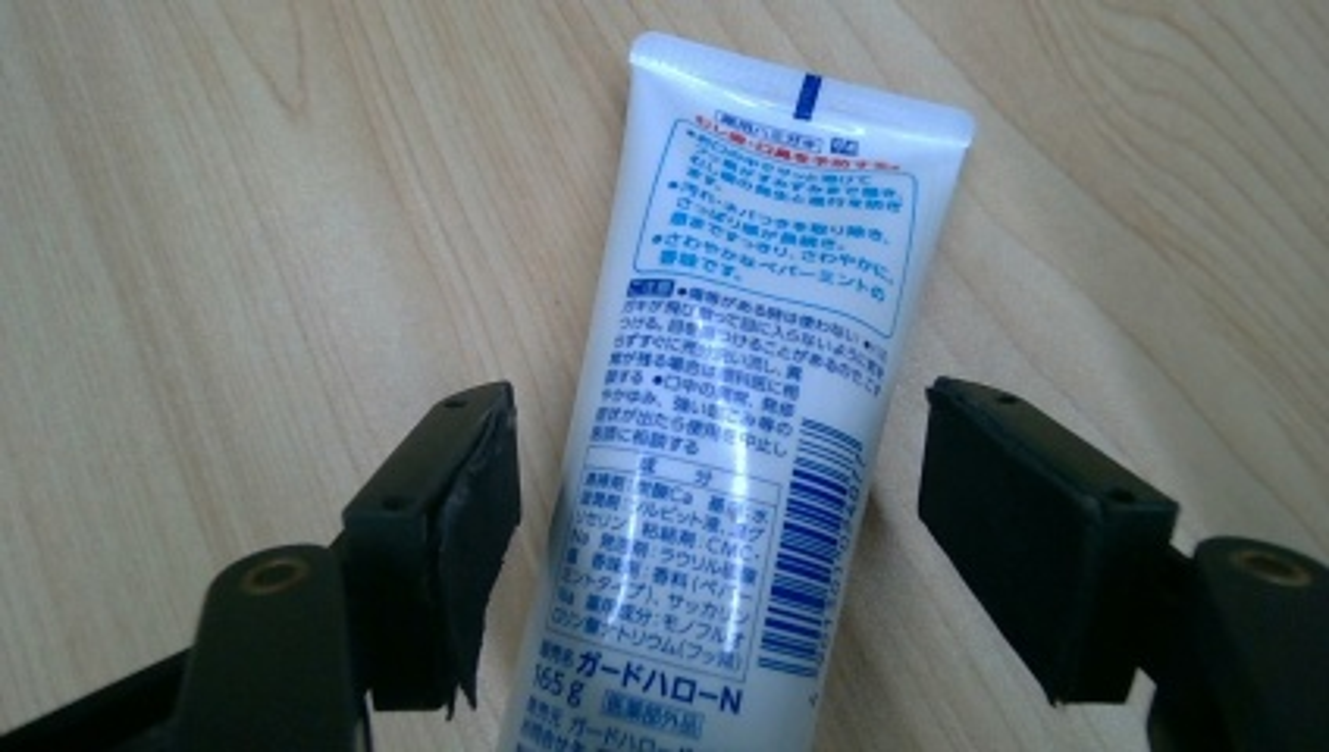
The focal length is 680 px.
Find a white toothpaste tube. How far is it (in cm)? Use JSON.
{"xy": [791, 167], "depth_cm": 10.9}
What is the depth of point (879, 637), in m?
0.113
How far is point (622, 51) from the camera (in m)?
0.130
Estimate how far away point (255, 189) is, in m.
0.126
